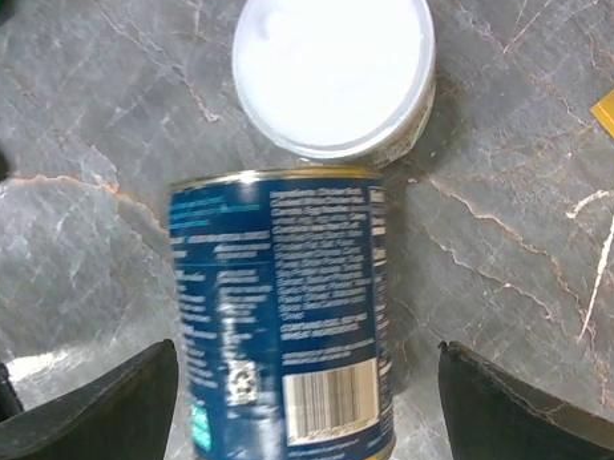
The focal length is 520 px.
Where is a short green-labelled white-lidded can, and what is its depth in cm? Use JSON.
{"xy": [335, 67], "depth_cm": 16.7}
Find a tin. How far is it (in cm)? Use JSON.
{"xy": [281, 329], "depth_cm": 17.1}
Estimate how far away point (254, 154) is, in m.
0.250
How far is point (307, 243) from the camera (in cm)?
17.0
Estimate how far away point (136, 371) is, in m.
0.118
